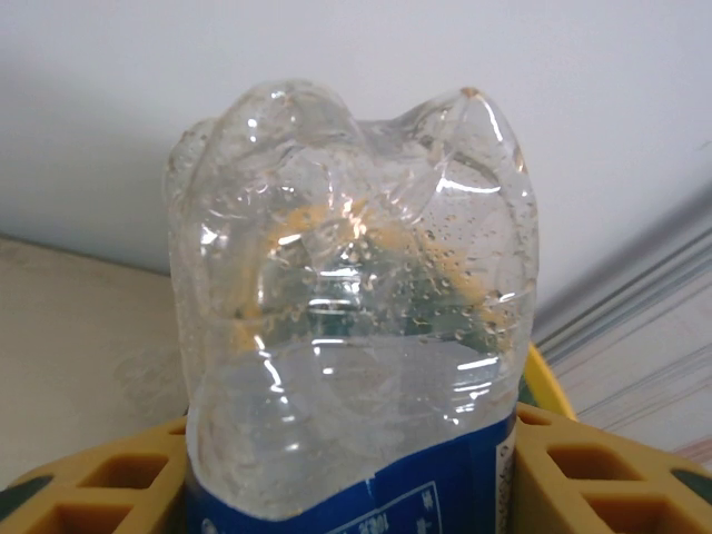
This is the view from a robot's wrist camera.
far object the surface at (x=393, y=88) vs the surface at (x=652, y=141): The surface at (x=652, y=141).
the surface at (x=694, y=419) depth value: 64.2 cm.
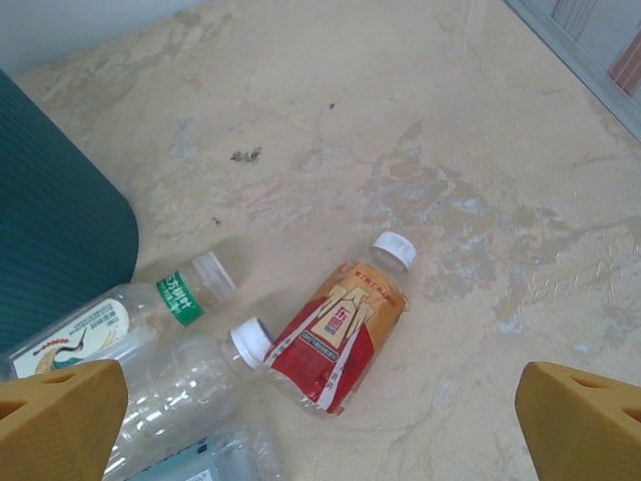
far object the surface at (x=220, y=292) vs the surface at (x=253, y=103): The surface at (x=253, y=103).
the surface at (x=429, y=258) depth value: 31.6 cm.
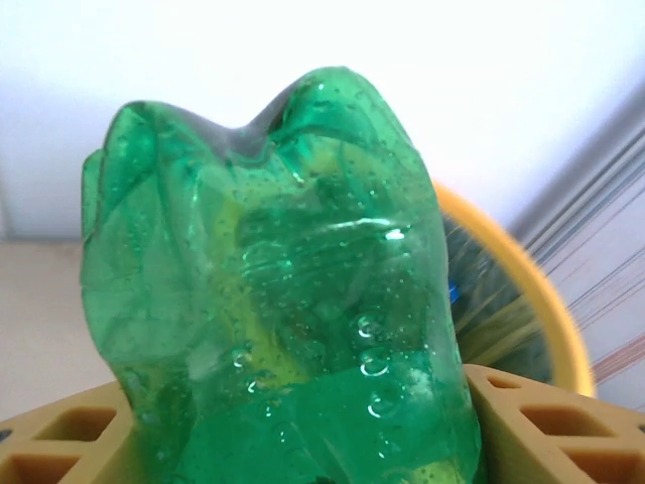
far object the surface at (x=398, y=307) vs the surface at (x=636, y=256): The surface at (x=636, y=256).
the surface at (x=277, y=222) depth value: 6.9 cm.
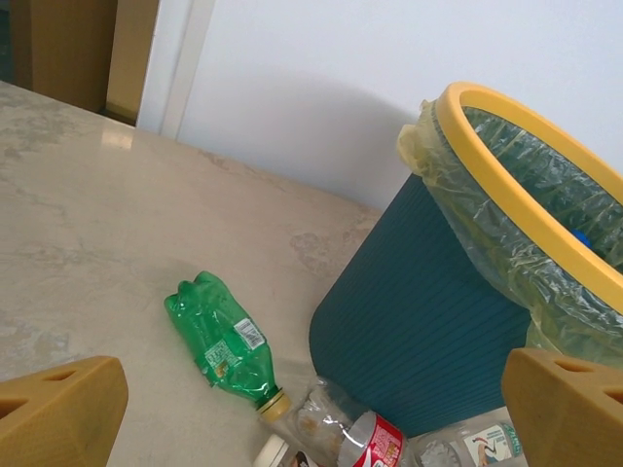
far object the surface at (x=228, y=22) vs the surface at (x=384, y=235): The surface at (x=228, y=22).
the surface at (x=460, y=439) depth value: 37.9 cm.
